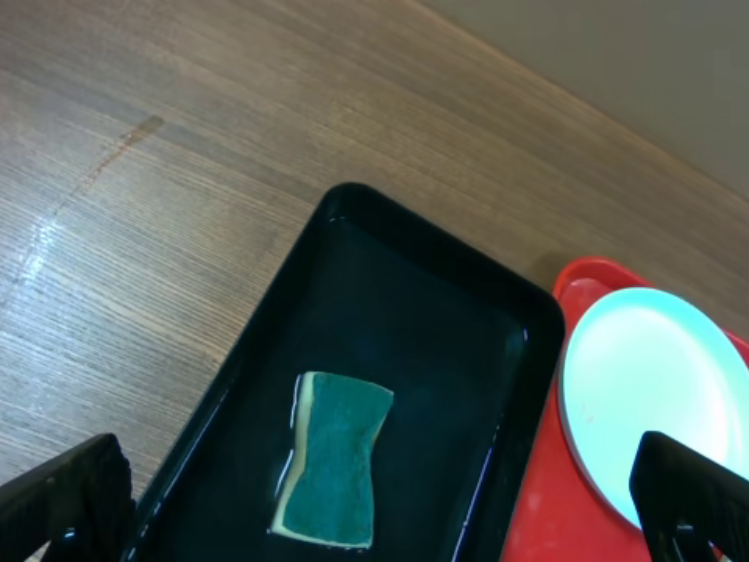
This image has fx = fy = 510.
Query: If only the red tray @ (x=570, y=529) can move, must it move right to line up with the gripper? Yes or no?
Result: no
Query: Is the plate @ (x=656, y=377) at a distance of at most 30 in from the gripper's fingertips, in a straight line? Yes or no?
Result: yes
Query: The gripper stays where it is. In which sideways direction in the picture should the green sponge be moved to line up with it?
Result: right
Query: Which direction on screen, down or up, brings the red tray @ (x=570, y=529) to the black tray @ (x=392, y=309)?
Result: up
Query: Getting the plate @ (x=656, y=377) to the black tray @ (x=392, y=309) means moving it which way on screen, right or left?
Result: left
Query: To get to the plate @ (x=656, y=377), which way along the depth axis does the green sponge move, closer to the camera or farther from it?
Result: farther
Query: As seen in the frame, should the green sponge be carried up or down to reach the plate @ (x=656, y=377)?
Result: up
